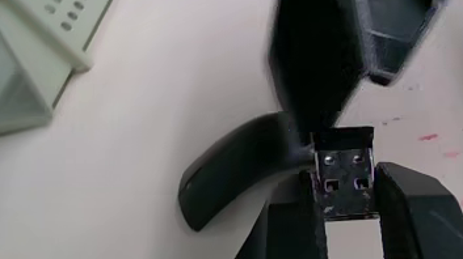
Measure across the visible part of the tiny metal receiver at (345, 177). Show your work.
Real size ≈ 1.9 cm
Opposite edges: (343, 128), (347, 219)
Size in pixels = √((347 - 343)² + (219 - 128)²) = 91 px
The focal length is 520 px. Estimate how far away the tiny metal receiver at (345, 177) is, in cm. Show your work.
Depth = focal length · real size / size in pixels = 520 · 1.9 / 91 = 10.9 cm
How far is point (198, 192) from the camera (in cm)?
32.6
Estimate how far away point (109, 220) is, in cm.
36.1
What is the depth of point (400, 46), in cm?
9.5
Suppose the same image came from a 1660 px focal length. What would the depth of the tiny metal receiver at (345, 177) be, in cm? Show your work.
Depth = focal length · real size / size in pixels = 1660 · 1.9 / 91 = 34.7 cm
